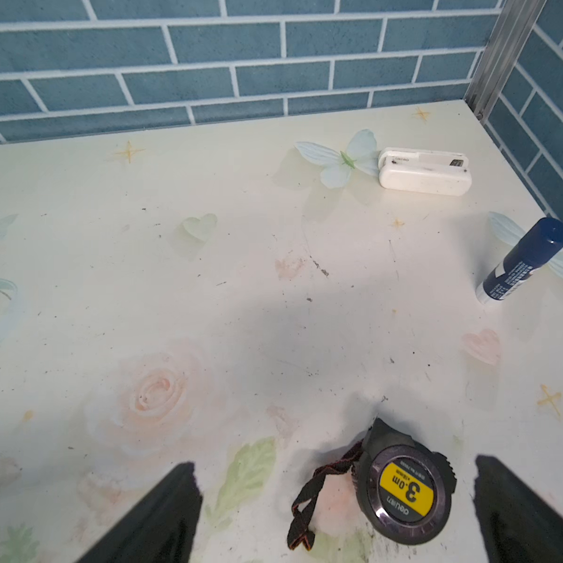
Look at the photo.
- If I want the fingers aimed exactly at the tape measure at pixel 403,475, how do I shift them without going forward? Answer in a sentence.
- The gripper is lined up with the tape measure at pixel 403,475 once it moves 4.8cm to the right and 10.3cm down.
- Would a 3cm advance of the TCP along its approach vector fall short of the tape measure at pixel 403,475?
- yep
